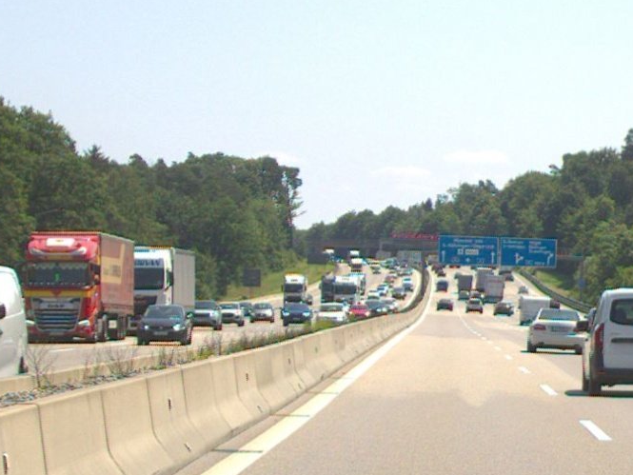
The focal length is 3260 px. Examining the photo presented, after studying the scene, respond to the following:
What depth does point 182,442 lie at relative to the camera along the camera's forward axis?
2720 cm

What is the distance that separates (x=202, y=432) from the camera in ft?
96.3

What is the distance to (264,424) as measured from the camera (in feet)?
117

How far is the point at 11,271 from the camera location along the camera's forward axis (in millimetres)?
40472

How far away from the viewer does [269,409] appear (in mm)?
37216

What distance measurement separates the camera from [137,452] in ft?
79.1

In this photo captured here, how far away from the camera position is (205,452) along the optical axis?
28.4 m

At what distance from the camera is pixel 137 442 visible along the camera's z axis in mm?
24179

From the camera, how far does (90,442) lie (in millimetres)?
21604
